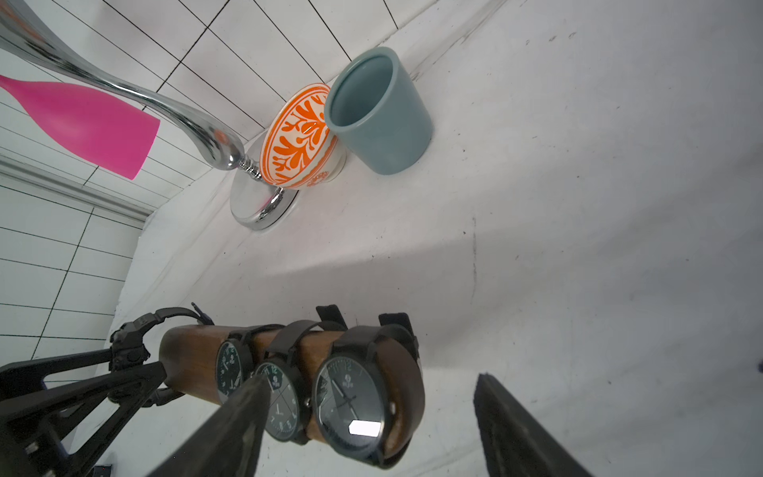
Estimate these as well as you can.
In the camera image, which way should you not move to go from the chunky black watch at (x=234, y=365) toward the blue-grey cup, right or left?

left

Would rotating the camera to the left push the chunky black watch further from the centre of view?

no

